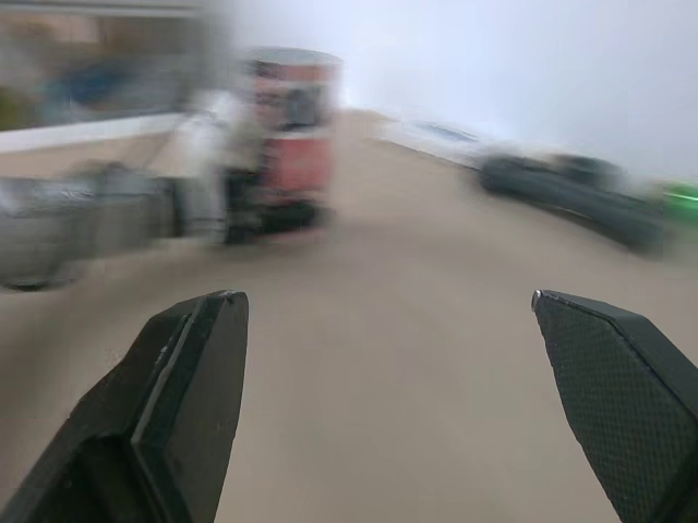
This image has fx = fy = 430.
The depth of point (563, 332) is 3.5 in.
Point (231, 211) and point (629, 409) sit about 13.0 in from each other.
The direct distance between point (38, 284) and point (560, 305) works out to 12.4 in.
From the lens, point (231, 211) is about 14.1 in away.
